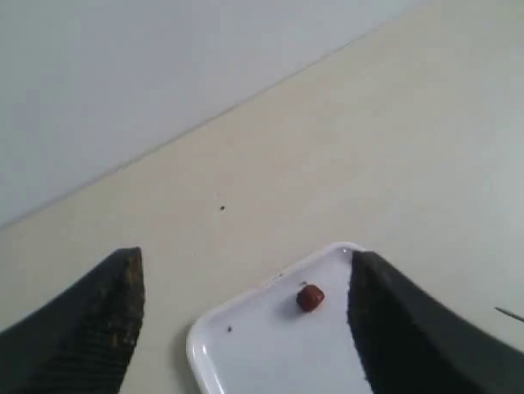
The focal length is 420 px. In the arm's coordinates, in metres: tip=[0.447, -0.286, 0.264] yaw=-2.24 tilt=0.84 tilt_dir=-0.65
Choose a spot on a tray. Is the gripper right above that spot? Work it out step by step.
Tray: at (265, 359)
Going straight down, the gripper lands at: (255, 355)
Error right in the picture ~ 0.008 m
Error up in the picture ~ -0.004 m
Picture right, in the arm's axes = (cos(yaw), sin(yaw)) = (cos(-2.24), sin(-2.24)) = (-0.620, -0.784)
Picture up, in the arm's axes = (-sin(yaw), cos(yaw)) = (0.784, -0.620)
Move = error right * picture right + error up * picture up = 0.008 * (-0.620, -0.784) + (-0.004) * (0.784, -0.620) = (-0.008, -0.004) m
Target = tip + move = (0.447, -0.286) + (-0.008, -0.004) = (0.439, -0.290) m
Distance to move = sqrt((-0.008)**2 + (-0.004)**2) = 0.009 m
Lined up (within 0.02 m)? 0.009 < 0.02, so yes
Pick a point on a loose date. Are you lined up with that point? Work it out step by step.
Loose date: at (309, 298)
Going straight down, the gripper lands at: (255, 355)
Error right in the picture ~ 0.049 m
Error up in the picture ~ 0.045 m
Picture right, in the arm's axes = (cos(yaw), sin(yaw)) = (cos(-2.24), sin(-2.24)) = (-0.620, -0.784)
Picture up, in the arm's axes = (-sin(yaw), cos(yaw)) = (0.784, -0.620)
Move = error right * picture right + error up * picture up = 0.049 * (-0.620, -0.784) + 0.045 * (0.784, -0.620) = (0.005, -0.066) m
Target = tip + move = (0.447, -0.286) + (0.005, -0.066) = (0.452, -0.352) m
Distance to move = sqrt(0.005**2 + (-0.066)**2) = 0.066 m
Lined up (within 0.02 m)? 0.066 >= 0.02, so no
